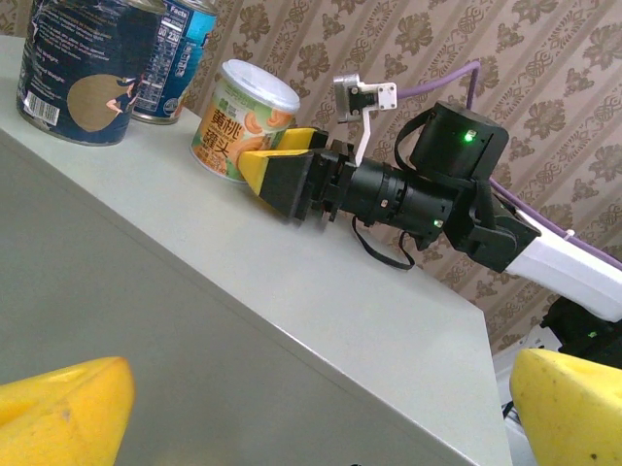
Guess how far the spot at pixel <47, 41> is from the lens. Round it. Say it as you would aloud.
twenty-four centimetres

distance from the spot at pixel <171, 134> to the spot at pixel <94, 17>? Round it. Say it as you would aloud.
fourteen centimetres

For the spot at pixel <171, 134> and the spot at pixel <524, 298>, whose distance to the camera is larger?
the spot at pixel <524, 298>

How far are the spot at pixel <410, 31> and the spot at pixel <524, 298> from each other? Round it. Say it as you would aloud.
fifty-eight centimetres

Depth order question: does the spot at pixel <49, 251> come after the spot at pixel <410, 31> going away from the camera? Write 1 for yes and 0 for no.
0

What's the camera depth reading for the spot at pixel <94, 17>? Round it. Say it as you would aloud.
twenty-three centimetres

